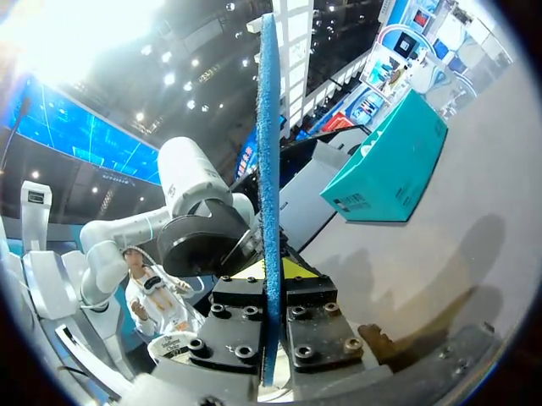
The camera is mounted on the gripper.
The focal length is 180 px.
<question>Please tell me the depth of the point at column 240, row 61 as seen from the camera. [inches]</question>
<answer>176.0 in.</answer>
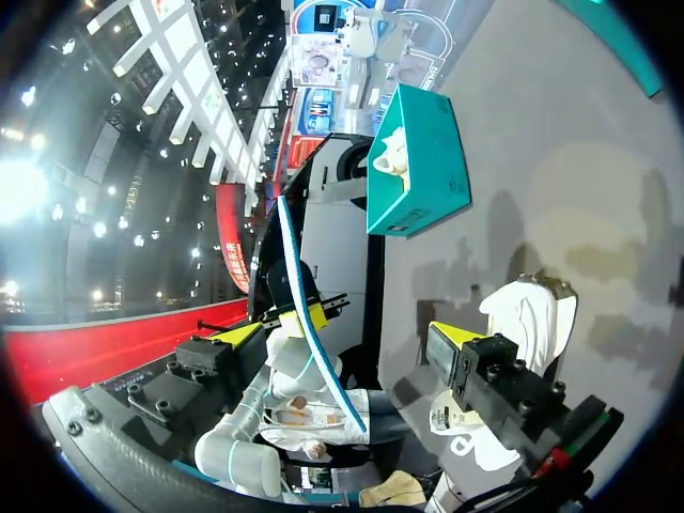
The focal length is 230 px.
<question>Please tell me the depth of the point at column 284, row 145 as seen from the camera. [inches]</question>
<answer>270.1 in.</answer>
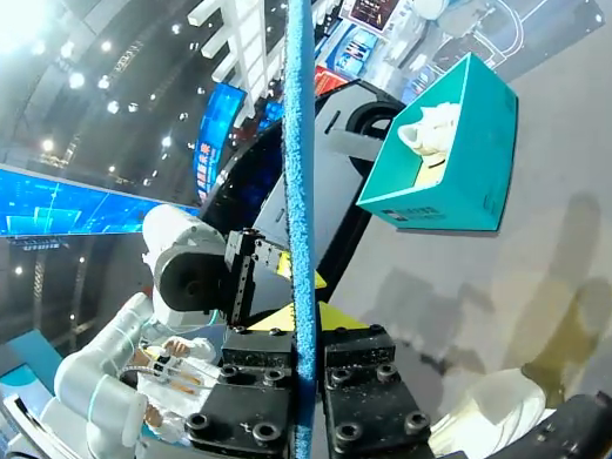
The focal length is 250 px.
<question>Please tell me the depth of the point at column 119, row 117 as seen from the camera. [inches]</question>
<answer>149.5 in.</answer>
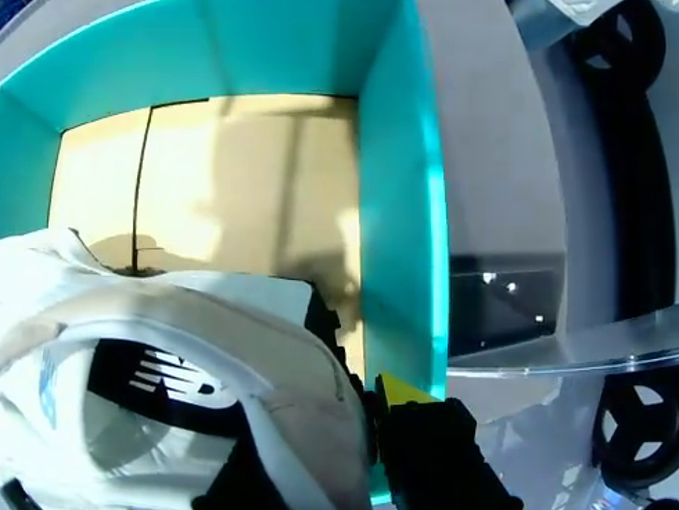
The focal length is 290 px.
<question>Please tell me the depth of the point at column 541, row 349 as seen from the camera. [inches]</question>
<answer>11.2 in.</answer>
